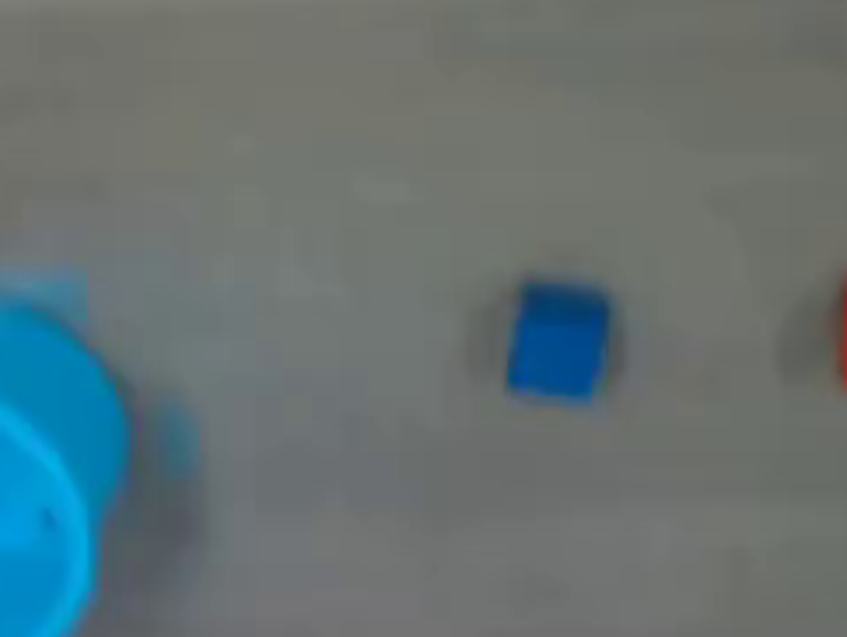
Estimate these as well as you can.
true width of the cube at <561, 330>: 2.7 centimeters
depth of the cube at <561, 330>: 60.1 centimeters
